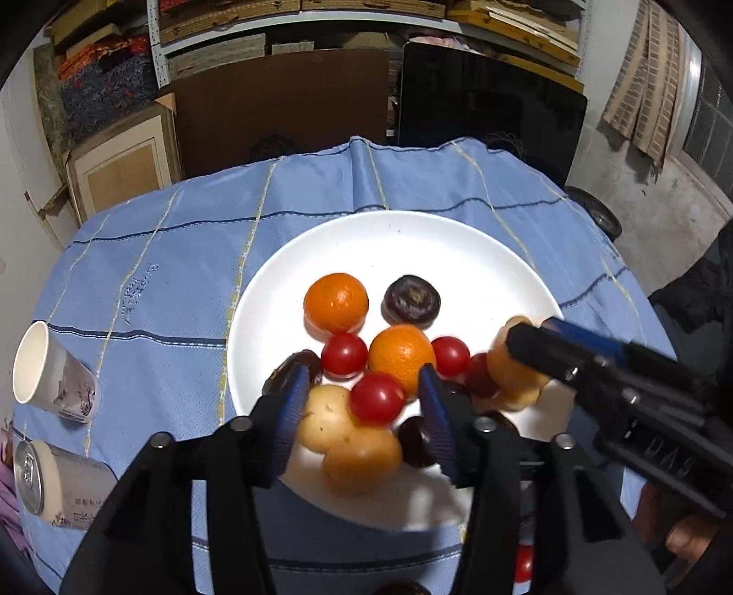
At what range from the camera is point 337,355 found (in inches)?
6.90

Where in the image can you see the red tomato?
(378, 398)

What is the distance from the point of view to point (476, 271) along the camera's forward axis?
248mm

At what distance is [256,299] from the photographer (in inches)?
7.88

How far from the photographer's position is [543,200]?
0.352m

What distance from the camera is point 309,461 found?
0.468 feet

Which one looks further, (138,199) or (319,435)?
(138,199)

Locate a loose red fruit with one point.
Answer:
(524, 563)

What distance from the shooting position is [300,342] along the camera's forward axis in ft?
0.682

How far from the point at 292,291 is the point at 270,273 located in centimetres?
2.3

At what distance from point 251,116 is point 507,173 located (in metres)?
0.933

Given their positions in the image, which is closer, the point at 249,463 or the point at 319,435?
the point at 249,463

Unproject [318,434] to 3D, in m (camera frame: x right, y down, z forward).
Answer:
(-0.024, 0.073, 0.142)

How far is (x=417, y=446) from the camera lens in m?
0.143

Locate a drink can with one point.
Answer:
(59, 485)

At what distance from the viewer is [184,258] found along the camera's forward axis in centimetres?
26.8

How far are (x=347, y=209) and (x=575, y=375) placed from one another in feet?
0.949

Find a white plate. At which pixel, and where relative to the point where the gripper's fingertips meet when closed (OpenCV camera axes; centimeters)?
[412,229], offset (4.9, -10.5, 13.3)

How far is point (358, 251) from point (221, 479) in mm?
223

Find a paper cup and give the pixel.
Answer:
(50, 366)

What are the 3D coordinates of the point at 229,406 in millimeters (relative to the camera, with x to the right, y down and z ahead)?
(-97, 77, 180)

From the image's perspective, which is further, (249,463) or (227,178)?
(227,178)
